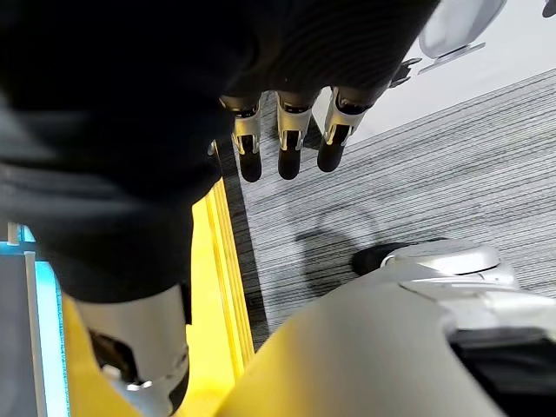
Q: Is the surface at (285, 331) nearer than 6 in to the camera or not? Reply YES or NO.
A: YES
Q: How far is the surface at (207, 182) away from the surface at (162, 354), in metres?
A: 0.048 m
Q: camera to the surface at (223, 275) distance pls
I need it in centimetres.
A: 46.5 cm
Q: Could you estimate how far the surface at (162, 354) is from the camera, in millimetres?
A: 71 mm
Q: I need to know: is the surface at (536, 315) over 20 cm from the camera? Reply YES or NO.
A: NO
